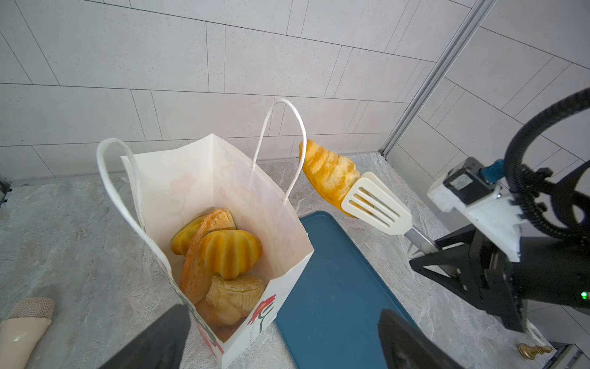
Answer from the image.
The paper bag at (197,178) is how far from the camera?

approximately 30.9 centimeters

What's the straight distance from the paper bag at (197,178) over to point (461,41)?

approximately 85.0 centimeters

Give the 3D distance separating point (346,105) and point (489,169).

approximately 55.3 centimeters

